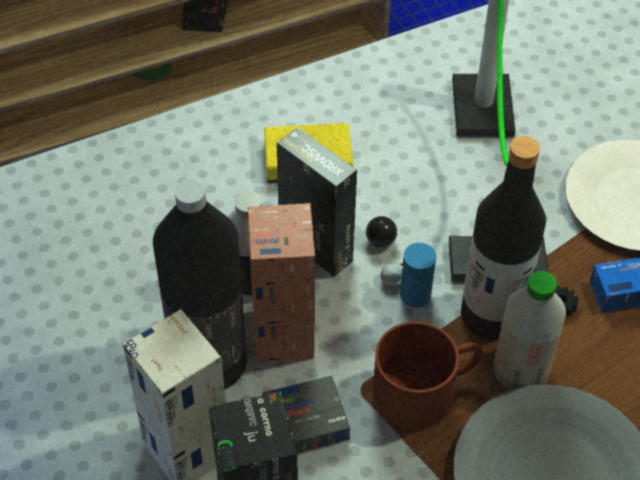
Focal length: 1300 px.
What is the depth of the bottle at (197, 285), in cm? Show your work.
Real size: about 8.4 cm
Edge pixels: (160, 291), (240, 279)
Size in pixels = sqrt((240 - 160)^2 + (291 - 279)^2) = 81 px
Distance from the camera = focal length * real size / size in pixels = 1300 * 8.4 / 81 = 134.8 cm
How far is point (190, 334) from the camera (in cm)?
129.4
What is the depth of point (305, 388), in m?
1.467
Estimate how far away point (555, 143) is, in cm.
173.0
